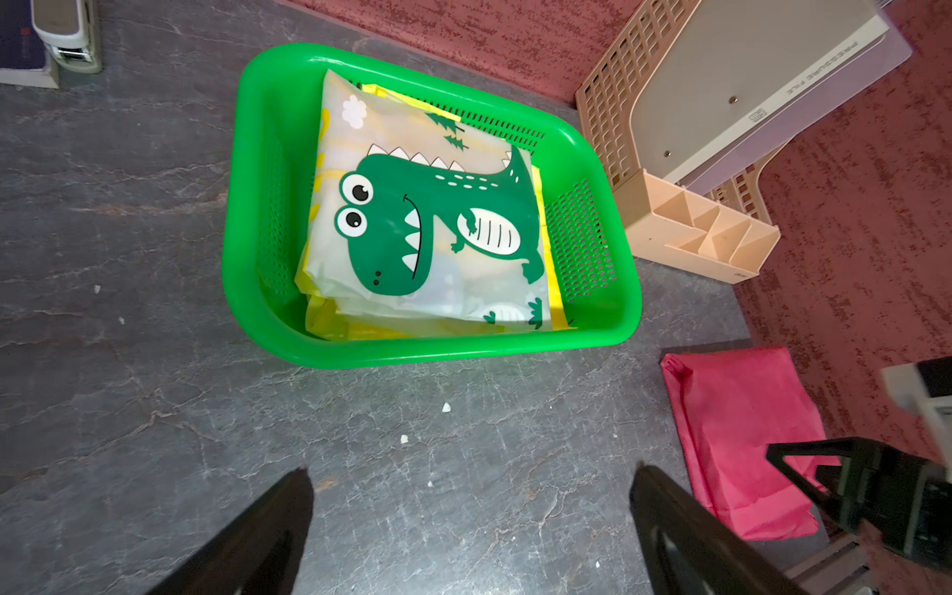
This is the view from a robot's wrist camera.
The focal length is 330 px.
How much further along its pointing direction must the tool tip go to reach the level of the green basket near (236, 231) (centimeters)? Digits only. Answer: 14.7
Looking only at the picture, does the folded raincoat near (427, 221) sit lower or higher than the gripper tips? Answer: higher
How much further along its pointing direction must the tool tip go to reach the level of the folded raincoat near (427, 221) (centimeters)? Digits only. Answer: 23.3
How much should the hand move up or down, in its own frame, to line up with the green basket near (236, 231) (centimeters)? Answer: up by 2.5
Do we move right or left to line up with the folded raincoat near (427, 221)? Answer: left
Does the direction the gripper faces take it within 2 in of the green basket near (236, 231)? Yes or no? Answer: no
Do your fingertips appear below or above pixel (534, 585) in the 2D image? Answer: above
